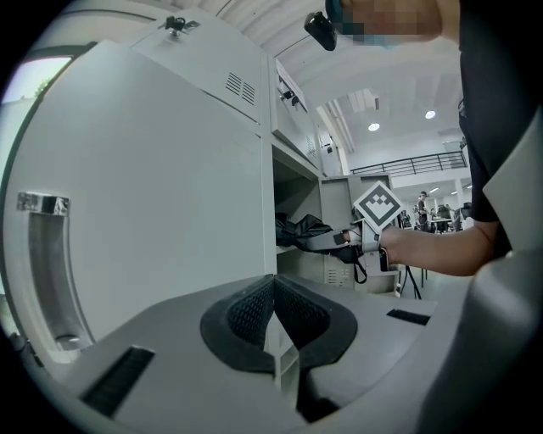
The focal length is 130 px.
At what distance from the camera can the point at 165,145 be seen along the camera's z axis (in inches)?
3.24

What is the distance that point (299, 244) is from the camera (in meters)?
0.286

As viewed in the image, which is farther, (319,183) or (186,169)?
(319,183)

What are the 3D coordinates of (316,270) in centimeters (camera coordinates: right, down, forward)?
(15.9, 19.9, 42.8)

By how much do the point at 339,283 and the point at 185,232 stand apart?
0.473 meters

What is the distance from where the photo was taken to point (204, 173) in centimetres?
11.9

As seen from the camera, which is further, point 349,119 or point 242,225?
point 349,119

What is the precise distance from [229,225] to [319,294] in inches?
4.50

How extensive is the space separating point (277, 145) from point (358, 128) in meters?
5.543

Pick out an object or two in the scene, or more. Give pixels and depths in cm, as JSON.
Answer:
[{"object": "closed grey door", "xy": [169, 186], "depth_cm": 8.8}]

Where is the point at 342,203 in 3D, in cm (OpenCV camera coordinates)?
(23.4, -4.4, 40.0)

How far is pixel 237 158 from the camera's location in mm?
162

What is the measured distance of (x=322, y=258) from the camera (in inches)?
16.48

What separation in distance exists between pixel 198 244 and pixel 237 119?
0.601 ft

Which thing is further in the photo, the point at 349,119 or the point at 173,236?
the point at 349,119

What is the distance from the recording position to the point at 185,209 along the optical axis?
0.328ft

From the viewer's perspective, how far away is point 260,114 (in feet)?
0.723

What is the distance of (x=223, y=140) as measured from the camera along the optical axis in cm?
14.2
